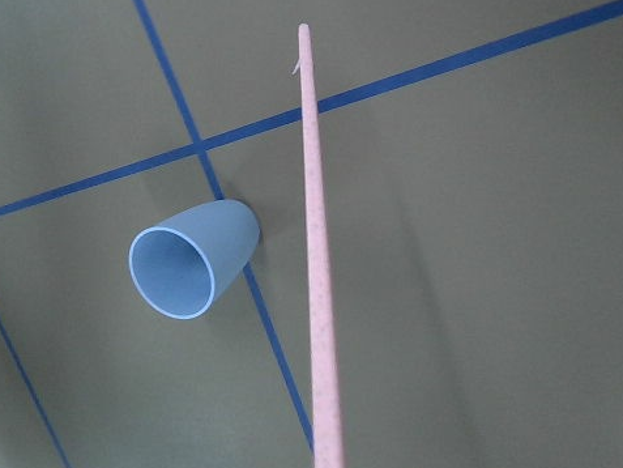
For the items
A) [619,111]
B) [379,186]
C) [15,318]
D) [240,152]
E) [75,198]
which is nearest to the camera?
[619,111]

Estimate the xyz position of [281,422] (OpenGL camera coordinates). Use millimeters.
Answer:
(-31, -193, -628)

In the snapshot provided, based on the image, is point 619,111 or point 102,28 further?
point 102,28

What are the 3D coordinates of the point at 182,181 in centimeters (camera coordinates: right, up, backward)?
(-12.2, 5.0, -56.2)

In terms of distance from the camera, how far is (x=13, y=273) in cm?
71.6

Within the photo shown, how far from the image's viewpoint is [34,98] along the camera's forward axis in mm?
596

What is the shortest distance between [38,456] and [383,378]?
562 millimetres

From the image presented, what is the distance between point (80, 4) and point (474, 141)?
0.37 meters

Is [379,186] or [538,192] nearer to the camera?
[538,192]

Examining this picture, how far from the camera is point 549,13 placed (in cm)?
39.2

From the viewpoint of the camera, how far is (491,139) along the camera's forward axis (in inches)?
17.23

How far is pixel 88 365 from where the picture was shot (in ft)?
2.37

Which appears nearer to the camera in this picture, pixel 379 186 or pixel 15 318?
pixel 379 186

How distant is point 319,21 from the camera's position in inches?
17.81

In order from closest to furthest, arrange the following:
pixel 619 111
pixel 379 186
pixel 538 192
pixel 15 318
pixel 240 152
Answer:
pixel 619 111 < pixel 538 192 < pixel 379 186 < pixel 240 152 < pixel 15 318

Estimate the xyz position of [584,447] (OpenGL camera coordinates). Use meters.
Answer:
(0.217, -0.170, -0.501)

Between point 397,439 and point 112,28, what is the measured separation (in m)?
0.46

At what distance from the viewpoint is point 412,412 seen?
557 millimetres

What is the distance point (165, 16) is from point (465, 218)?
30.0 centimetres

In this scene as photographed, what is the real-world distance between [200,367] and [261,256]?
0.17m

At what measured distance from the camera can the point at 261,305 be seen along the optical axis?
580 millimetres

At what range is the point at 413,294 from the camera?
0.51m

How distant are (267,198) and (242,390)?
0.22 metres
